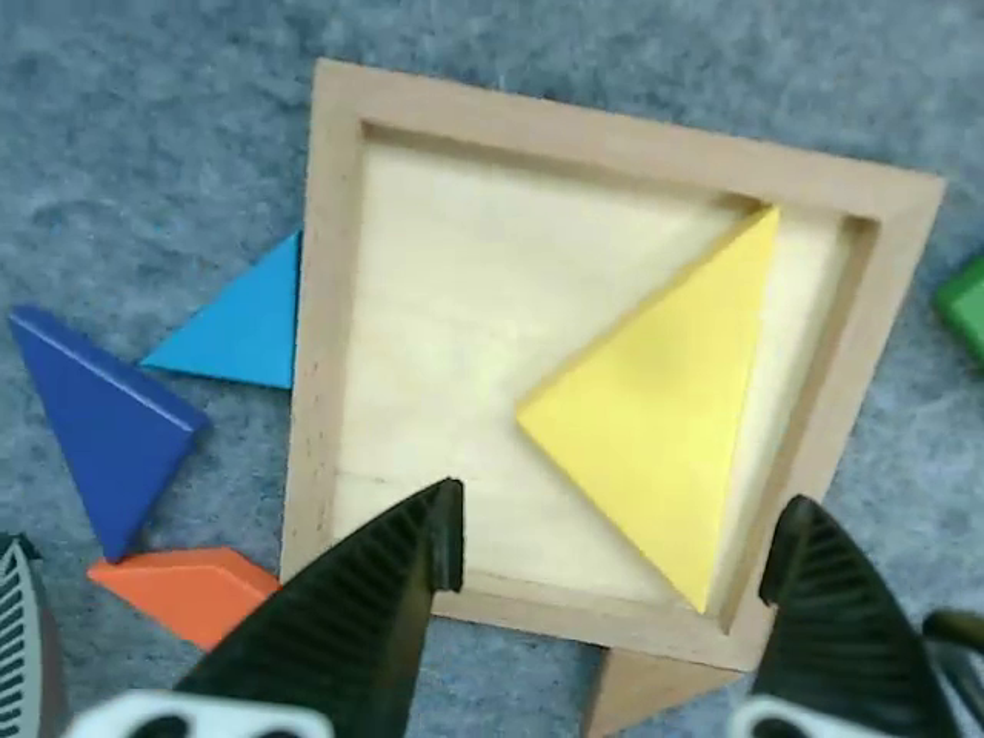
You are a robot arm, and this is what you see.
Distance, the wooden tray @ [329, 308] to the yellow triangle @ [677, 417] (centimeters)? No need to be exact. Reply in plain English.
Estimated: 8 centimeters.
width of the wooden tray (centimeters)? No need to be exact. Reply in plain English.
roughly 12 centimeters
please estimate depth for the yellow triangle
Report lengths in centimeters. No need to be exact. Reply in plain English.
Roughly 15 centimeters.
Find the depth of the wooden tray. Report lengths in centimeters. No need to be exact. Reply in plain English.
I'd say 15 centimeters.
